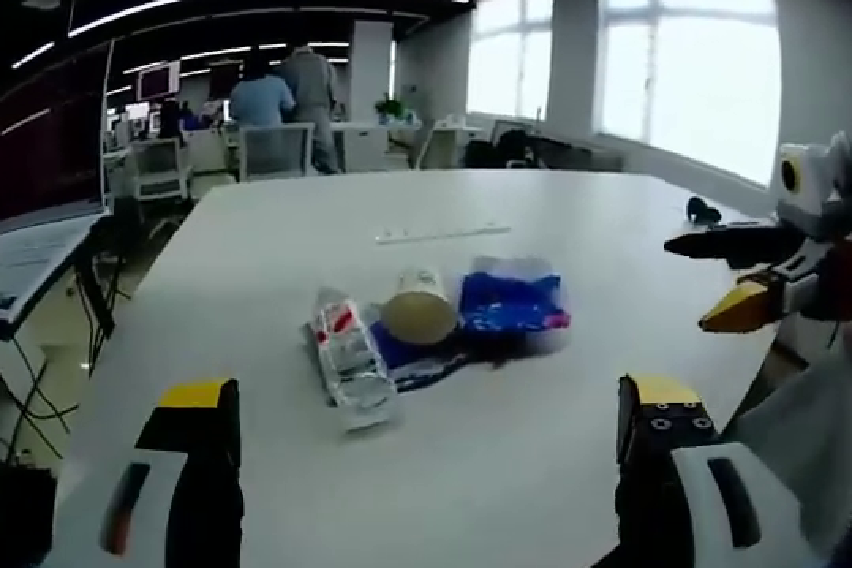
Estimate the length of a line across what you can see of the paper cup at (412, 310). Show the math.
Physical size ~ 7.2 cm
Edge pixels: (383, 323), (446, 295)
Apparent size = sqrt((446 - 383)**2 + (323 - 295)**2) = 69 px
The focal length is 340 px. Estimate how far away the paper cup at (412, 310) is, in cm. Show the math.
Distance from the camera = focal length * physical size / apparent size = 340 * 7.2 / 69 = 35.5 cm
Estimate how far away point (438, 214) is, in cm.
79.1
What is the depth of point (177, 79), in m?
2.266
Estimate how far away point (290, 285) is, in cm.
46.7
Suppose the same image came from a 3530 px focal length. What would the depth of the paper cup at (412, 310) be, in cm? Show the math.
Distance from the camera = focal length * physical size / apparent size = 3530 * 7.2 / 69 = 368.3 cm
